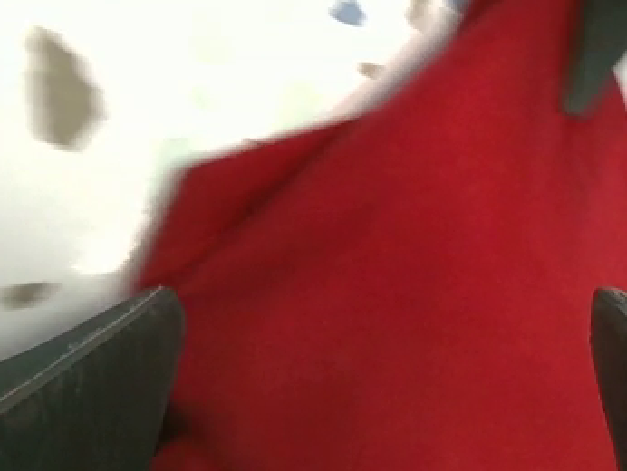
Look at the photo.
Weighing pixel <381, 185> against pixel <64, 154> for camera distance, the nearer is pixel <64, 154>.
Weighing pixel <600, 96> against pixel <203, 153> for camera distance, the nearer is pixel <203, 153>.
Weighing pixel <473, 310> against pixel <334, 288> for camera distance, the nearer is pixel <334, 288>.
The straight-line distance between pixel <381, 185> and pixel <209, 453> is 8.4 cm.
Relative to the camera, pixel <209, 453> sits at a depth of 16.7 cm.
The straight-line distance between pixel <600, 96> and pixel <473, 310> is 12.4 cm.
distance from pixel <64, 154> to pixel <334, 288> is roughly 7.3 cm
